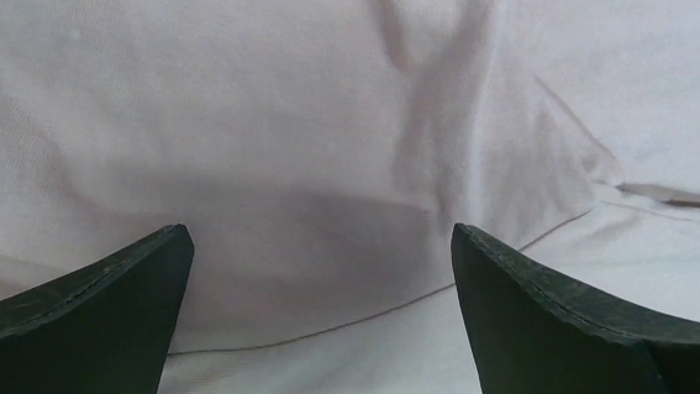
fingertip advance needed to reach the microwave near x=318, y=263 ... Not found
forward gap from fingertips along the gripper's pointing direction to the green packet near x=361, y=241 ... Not visible
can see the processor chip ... No
